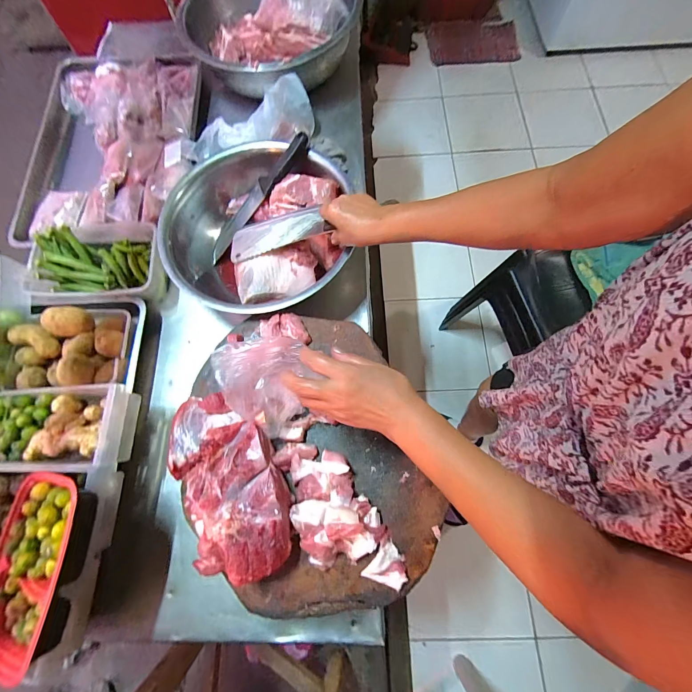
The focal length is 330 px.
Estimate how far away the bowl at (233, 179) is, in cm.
66.8
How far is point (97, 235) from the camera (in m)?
0.648
